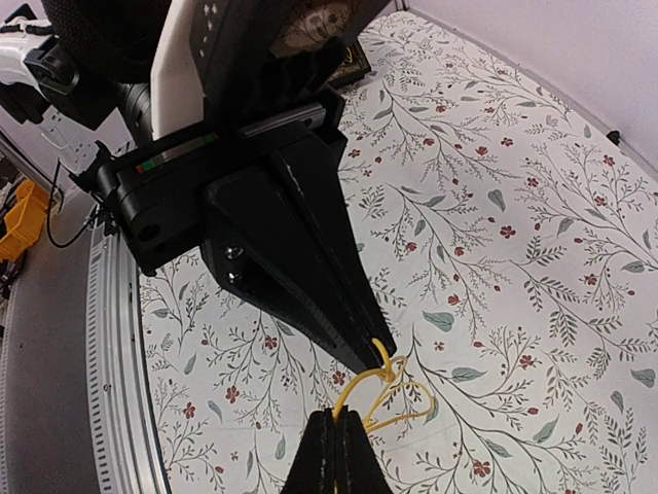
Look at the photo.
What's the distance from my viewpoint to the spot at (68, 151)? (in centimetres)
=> About 41.4 centimetres.
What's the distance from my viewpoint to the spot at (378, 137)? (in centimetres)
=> About 48.6 centimetres.
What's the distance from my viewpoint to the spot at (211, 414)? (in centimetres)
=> About 34.6 centimetres.
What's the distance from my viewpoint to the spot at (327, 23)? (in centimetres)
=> About 6.5 centimetres.
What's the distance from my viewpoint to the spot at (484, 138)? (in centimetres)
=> About 42.7 centimetres.
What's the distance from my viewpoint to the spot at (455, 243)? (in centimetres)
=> About 36.5 centimetres.
